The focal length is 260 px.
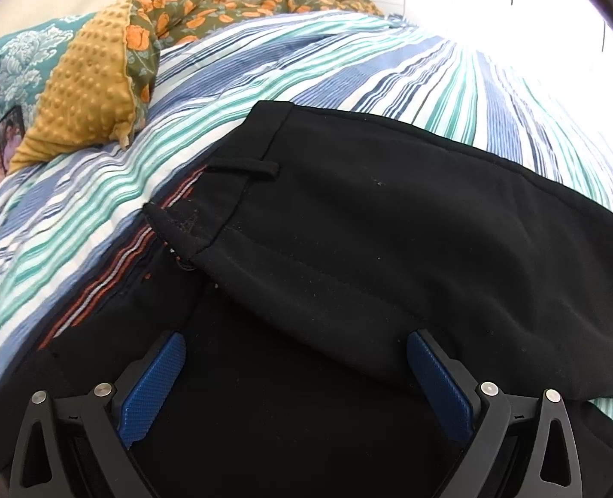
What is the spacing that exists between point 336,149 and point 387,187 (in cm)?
4.5

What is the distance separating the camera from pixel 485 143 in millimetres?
188

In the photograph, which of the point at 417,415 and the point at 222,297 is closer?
the point at 417,415

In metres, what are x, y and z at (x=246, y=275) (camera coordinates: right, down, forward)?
(-0.027, 0.012, 0.117)

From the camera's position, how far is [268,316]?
0.109 m

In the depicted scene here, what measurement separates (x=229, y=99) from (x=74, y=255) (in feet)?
0.713

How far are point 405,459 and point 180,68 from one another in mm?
437

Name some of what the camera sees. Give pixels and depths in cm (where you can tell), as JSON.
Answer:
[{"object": "mustard dotted pillow", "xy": [82, 93]}, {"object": "teal pillow", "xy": [18, 59]}, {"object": "floral blanket", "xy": [210, 11]}, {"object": "striped bed cover", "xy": [340, 59], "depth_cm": 32.0}]

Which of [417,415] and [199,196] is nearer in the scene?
[417,415]

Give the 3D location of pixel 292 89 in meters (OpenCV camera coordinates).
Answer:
(-0.014, -0.174, 0.249)

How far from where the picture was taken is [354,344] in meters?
0.104

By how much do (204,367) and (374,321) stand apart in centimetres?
7.8

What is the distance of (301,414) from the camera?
0.092 m

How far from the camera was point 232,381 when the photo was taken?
0.099 m

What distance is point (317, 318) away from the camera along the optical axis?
0.357 feet

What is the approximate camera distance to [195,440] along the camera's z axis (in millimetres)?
82

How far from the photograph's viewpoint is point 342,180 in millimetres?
145

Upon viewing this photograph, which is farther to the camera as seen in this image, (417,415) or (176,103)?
(176,103)
